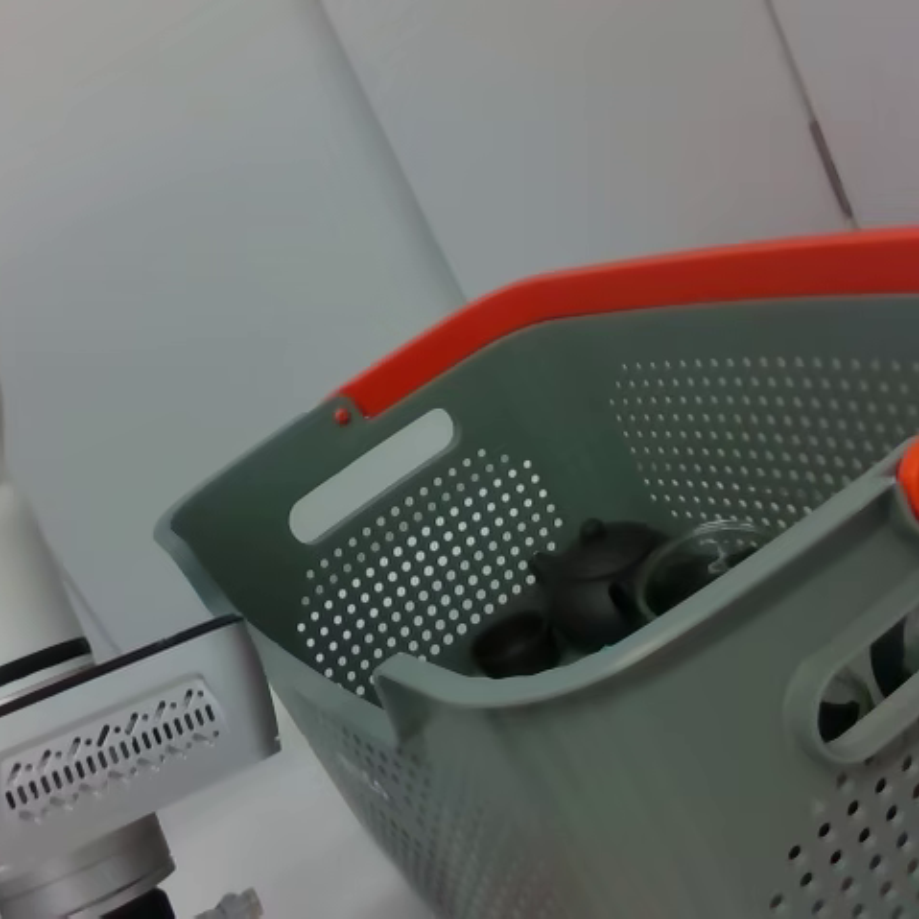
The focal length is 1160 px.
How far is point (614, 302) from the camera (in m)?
0.56
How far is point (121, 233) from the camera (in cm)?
80.4
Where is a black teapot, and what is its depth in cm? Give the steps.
Position in the image: (588, 578)
Edge pixels: (550, 615), (667, 538)
Size in pixels = sqrt((667 - 550)^2 + (615 - 538)^2) = 140 px
True size: about 7.1 cm
Depth = focal length * true size / size in pixels = 1160 * 7.1 / 140 = 58.8 cm
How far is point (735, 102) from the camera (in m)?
0.53
